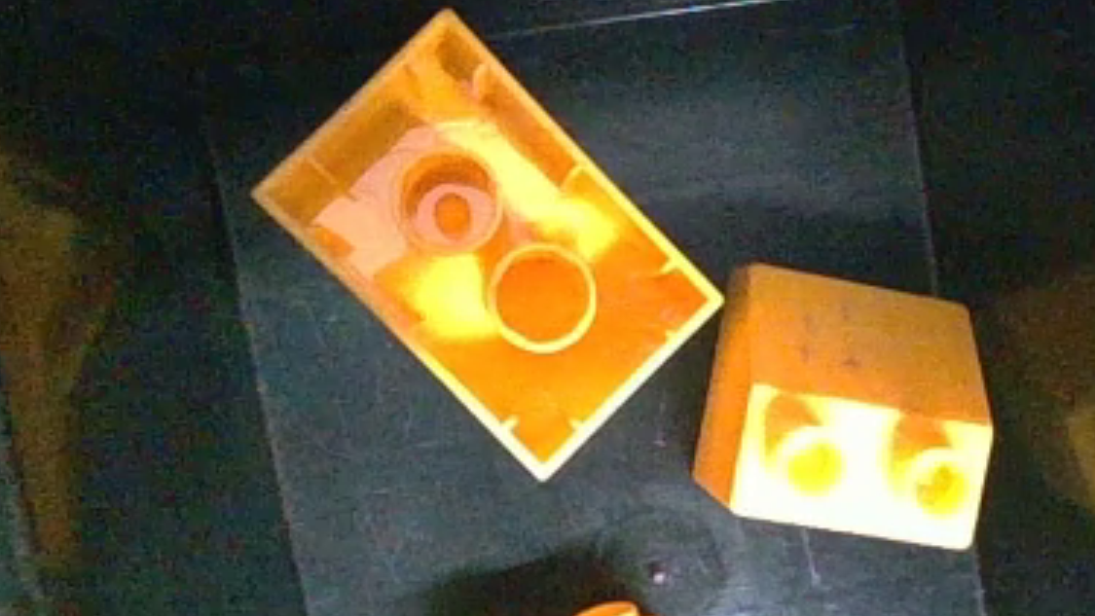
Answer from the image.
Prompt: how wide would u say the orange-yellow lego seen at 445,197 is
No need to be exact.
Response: 3 cm

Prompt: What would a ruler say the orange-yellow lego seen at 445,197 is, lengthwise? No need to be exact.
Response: 5 cm

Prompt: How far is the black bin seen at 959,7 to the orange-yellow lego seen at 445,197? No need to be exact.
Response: 7 cm

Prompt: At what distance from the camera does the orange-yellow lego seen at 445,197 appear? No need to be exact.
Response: 14 cm

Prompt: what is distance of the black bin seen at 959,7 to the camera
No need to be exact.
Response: 15 cm

